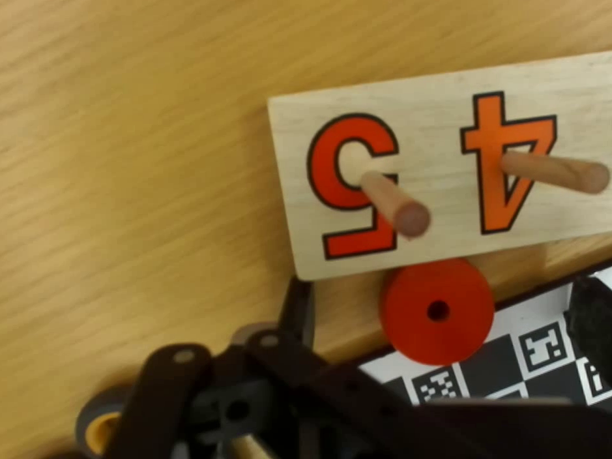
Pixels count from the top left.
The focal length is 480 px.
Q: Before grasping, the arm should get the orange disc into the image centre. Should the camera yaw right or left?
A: right
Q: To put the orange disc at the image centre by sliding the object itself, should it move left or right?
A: left
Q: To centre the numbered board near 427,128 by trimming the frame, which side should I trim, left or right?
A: left
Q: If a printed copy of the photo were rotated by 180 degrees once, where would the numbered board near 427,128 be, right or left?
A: left
